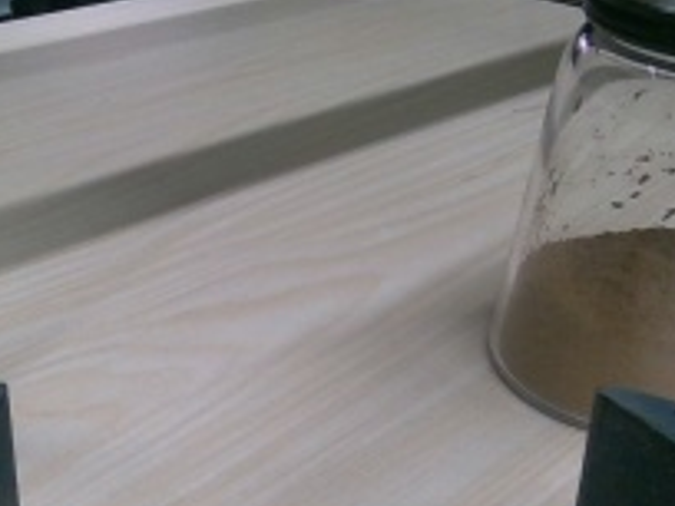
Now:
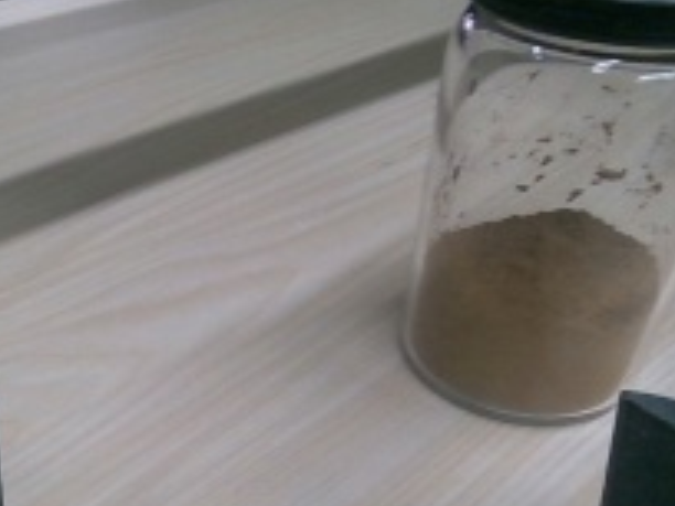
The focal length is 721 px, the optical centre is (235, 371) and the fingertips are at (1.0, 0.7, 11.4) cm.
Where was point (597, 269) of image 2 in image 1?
out of view
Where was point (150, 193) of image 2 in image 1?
[238, 197]
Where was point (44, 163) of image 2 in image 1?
[135, 164]
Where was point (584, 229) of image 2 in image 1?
out of view
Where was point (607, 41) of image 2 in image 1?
out of view
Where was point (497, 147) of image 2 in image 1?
[596, 164]
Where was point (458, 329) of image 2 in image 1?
[550, 338]
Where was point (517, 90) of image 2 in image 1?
[621, 109]
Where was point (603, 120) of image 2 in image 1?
out of view
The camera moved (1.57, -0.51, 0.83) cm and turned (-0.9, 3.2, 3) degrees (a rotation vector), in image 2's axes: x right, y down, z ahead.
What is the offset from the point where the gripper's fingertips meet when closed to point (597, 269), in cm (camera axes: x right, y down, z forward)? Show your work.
Match in image 1: out of view, so can't triangulate
Depth ≈ 16.5 cm
Right of the camera = (x - centre x) × depth / focal length = (597 - 235) × 16.5 / 721 = 8.3 cm
Down from the camera = (y - centre y) × depth / focal length = (269 - 371) × 16.5 / 721 = -2.3 cm
Offset = (right, down, depth) - fingertips = (8.3, -2.3, 16.5) - (1.0, 0.7, 11.4) = (7.3, -3.0, 5.1) cm
If I closed now, would that point be between the fingertips? no
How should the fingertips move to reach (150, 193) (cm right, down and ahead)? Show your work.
Match in image 1: (238, 197)
Lens distortion: small
Without the rotation = (238, 197) rotated by (0.9, -3.2, -3) degrees = (188, 186)
Disparity in x = 188 - 150 = 38 px
Pixels from centre = 188 - 235 = -47 px
Depth = (focal length × move right - pixels from centre × move ahead) / disparity = (721 × 1.57 - (-47) × 0.83) / 38 = (1131.97 - (-39.01)) / 38 = 1170.98 / 38 = 30.8 cm
Right of the camera = (x - centre x) × depth / focal length = (150 - 235) × 30.8 / 721 = -3.6 cm
Down from the camera = (y - centre y) × depth / focal length = (193 - 371) × 30.8 / 721 = -7.6 cm
Offset = (right, down, depth) - fingertips = (-3.6, -7.6, 30.8) - (1.0, 0.7, 11.4) = (-4.6, -8.3, 19.4) cm
If I closed now, would that point be between the fingertips? no
